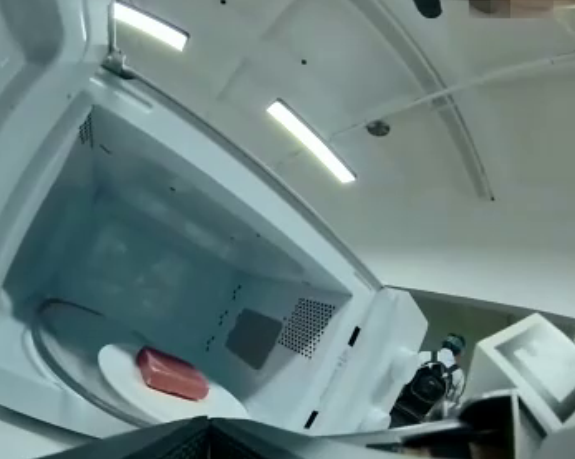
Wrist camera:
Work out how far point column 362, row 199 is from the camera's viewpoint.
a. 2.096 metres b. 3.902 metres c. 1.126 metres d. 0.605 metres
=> b.
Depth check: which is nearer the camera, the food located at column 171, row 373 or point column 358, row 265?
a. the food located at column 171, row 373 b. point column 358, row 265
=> a.
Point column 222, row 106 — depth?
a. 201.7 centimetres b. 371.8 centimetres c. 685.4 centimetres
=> b.
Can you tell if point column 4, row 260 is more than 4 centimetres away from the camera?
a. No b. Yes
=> b.
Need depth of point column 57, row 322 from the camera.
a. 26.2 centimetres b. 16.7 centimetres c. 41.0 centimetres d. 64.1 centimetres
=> b.
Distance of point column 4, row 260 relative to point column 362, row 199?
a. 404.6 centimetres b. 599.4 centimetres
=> a.
